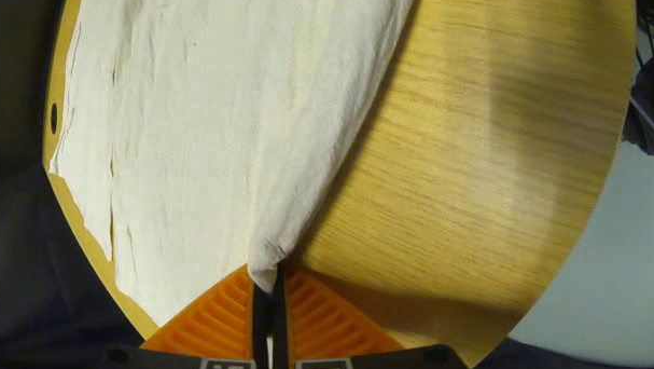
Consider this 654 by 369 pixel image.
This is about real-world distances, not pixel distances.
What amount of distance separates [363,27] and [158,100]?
14.8 centimetres

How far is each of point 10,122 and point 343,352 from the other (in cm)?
66.0

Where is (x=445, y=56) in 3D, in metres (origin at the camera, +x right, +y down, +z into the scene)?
(0.036, -0.040, 0.090)

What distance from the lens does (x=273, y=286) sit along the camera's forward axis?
125 millimetres

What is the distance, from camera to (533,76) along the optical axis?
0.08 metres

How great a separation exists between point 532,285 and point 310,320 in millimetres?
69

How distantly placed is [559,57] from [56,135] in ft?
1.92

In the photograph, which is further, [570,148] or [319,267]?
[319,267]

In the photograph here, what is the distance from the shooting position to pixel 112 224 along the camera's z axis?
27.0 cm

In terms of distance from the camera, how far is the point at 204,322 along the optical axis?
9.7 cm

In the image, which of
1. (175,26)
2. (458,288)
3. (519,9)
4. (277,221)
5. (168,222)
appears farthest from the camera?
(168,222)

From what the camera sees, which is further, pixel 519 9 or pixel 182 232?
pixel 182 232

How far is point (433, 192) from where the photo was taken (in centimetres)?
10.2

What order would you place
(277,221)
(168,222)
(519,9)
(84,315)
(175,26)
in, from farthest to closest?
(84,315), (168,222), (175,26), (277,221), (519,9)

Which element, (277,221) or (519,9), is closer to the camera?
(519,9)

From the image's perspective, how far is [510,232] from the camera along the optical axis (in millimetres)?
90

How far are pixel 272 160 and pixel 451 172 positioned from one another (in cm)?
7.0

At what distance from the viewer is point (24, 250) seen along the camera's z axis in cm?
45.5

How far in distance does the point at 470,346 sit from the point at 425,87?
0.327 feet

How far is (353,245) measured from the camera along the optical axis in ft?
0.40

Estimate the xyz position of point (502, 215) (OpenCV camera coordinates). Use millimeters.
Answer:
(51, 12, 90)

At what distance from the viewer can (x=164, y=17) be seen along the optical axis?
0.572ft

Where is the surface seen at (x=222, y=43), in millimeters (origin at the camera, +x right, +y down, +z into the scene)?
(-49, -76, 146)
